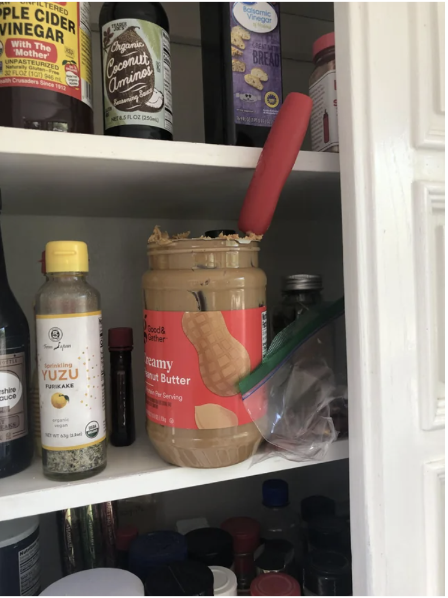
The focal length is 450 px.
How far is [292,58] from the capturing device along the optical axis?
0.86 m

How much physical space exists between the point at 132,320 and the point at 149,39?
0.41 meters

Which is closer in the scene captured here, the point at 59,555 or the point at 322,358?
the point at 322,358

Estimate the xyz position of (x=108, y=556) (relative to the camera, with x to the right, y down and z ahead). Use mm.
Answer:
(-158, 354, 615)

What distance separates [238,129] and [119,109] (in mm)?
140

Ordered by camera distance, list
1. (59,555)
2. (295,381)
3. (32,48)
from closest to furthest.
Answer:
(32,48)
(295,381)
(59,555)

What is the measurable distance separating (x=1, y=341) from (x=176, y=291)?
19 cm

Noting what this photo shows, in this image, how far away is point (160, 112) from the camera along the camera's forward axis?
484 mm

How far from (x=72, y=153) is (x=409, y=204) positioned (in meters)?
0.34

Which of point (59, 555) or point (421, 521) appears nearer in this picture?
point (421, 521)

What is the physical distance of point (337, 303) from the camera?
57 centimetres

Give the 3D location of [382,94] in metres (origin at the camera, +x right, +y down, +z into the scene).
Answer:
(0.16, -0.21, 0.45)

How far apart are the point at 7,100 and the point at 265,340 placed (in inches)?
13.7

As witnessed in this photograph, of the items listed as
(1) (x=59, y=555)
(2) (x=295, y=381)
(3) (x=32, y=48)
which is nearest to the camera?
(3) (x=32, y=48)

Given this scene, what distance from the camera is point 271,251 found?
83cm

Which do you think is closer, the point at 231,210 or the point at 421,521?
the point at 421,521

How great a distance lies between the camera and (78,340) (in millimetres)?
437

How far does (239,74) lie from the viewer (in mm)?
525

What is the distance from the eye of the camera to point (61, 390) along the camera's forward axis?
0.43 metres

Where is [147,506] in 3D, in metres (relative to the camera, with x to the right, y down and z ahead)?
(-0.13, 0.34, 0.73)

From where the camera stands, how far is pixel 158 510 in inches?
29.6

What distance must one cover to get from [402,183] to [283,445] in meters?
0.31

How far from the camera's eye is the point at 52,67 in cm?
42
